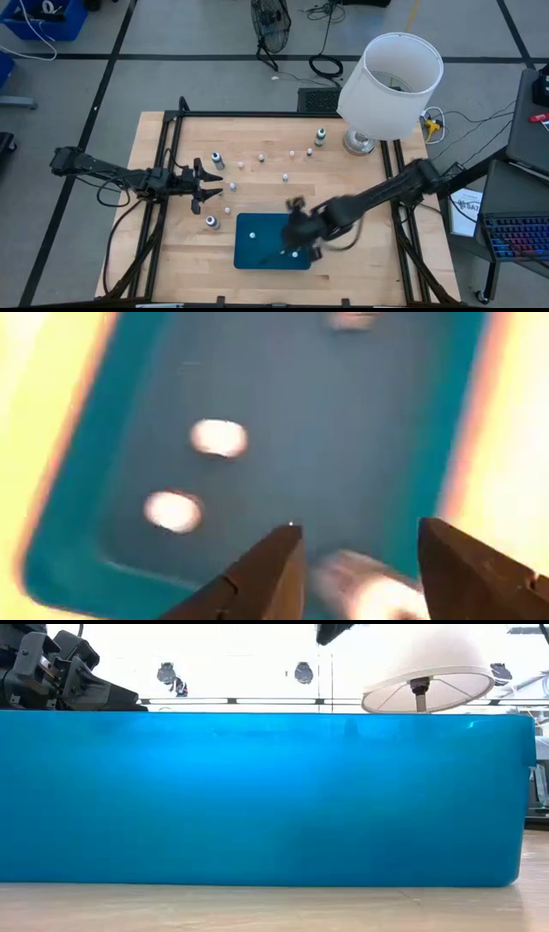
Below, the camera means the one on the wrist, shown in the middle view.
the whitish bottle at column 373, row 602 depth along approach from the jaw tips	6.0 centimeters
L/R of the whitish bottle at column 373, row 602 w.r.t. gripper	right
